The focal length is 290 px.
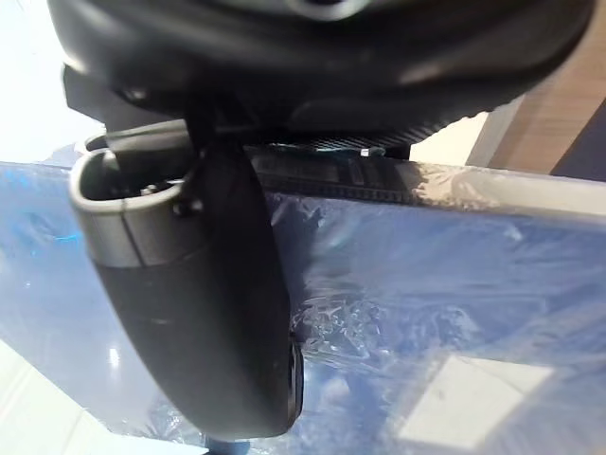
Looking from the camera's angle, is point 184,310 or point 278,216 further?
point 278,216

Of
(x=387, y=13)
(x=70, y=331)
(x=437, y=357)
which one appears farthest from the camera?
(x=70, y=331)

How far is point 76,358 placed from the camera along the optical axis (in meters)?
0.144

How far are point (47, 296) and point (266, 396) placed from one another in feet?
0.352

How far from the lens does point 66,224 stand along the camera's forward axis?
8.8 cm

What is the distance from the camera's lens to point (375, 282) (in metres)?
0.080

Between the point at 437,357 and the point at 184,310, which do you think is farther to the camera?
the point at 437,357

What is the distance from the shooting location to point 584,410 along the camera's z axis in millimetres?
110

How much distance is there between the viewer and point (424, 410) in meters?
0.120

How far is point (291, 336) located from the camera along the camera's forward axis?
104 millimetres

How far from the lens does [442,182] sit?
7.1 centimetres

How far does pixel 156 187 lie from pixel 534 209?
3.14 inches

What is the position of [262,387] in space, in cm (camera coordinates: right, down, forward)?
(-1.0, 3.4, 6.3)

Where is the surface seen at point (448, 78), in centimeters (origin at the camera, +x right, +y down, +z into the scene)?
(2.3, -2.5, 4.7)

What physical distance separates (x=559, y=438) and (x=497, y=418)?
0.132 ft

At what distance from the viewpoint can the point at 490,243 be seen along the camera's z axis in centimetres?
6.8

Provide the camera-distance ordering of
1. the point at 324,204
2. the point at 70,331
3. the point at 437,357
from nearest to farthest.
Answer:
the point at 324,204
the point at 437,357
the point at 70,331

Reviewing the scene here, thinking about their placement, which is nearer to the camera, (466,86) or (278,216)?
(466,86)

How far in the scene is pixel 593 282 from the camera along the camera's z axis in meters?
0.074

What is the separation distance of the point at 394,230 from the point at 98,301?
11.5cm

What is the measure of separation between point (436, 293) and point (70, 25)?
9.3 cm

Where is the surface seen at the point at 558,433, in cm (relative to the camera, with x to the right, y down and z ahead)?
(11.0, 9.0, 12.3)

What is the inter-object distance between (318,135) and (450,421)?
0.438 ft
